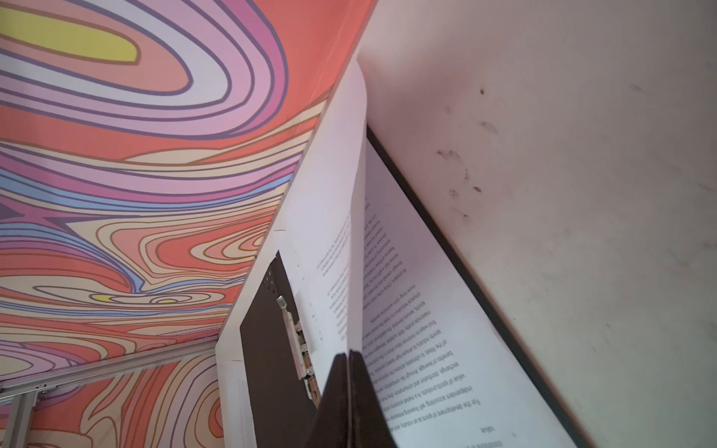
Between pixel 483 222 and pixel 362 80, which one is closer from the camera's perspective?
pixel 483 222

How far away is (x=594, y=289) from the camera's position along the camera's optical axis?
0.110 m

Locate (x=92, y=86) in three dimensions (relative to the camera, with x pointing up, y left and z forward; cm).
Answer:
(12.1, 23.6, 23.4)

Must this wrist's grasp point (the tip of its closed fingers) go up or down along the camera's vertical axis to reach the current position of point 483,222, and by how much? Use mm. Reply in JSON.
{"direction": "up", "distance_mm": 51}

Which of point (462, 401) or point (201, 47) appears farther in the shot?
point (201, 47)

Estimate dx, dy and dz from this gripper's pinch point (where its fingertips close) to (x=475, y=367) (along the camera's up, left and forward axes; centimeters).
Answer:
(-2.9, -7.8, 5.3)

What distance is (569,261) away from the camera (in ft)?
0.381

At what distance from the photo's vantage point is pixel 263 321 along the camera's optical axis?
422 mm

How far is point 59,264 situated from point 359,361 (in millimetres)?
521

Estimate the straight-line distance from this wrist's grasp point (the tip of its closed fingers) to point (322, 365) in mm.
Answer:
211

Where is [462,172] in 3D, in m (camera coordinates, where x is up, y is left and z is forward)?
(0.030, -0.074, 0.158)

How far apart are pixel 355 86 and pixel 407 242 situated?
0.155 metres

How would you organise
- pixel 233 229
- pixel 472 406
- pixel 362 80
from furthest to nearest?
1. pixel 233 229
2. pixel 362 80
3. pixel 472 406

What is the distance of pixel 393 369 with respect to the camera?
198 mm

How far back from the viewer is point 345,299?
9.78 inches

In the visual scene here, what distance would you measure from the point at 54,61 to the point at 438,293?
358 mm

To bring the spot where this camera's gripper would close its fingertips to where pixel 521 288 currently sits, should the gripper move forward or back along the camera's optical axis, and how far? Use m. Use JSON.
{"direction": "forward", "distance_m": 0.037}

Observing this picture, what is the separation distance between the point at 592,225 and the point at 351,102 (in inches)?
8.18

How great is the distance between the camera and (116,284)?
1.486ft

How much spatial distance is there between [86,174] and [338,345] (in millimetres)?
343

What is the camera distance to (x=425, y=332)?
176 mm

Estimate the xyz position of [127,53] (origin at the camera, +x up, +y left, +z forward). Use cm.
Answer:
(14.3, 19.5, 22.5)

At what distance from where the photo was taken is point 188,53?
0.787 feet

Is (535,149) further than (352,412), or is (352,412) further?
(535,149)

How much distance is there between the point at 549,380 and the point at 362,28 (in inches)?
11.31

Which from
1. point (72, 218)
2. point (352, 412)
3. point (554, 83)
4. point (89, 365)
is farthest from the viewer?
point (89, 365)

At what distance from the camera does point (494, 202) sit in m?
0.143
